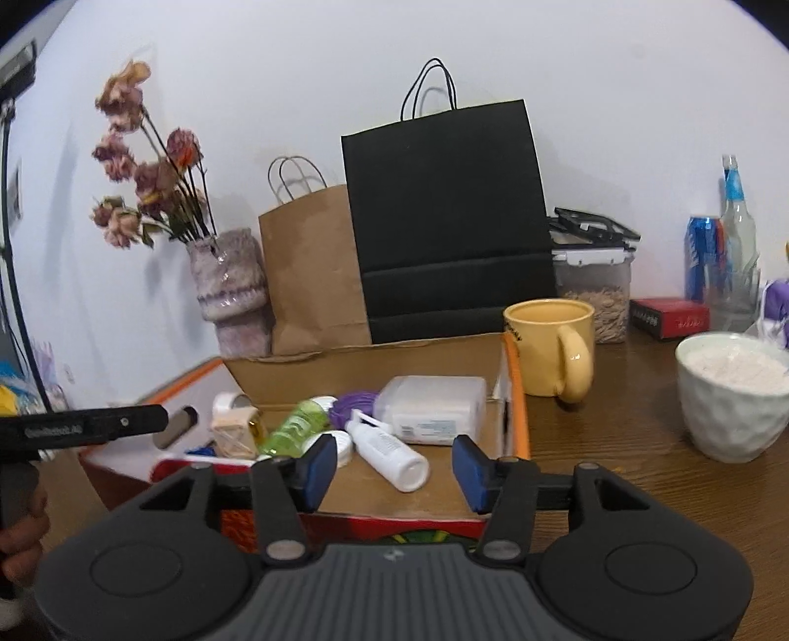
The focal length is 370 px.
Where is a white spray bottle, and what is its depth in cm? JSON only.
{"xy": [390, 454], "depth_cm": 24.5}
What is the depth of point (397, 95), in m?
0.474
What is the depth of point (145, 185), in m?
0.427
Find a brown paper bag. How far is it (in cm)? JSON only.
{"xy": [311, 276], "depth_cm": 55.7}
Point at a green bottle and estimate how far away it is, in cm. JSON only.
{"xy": [294, 429], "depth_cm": 31.1}
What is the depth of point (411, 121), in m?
0.399
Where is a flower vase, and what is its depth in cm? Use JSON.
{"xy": [230, 291], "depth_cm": 57.0}
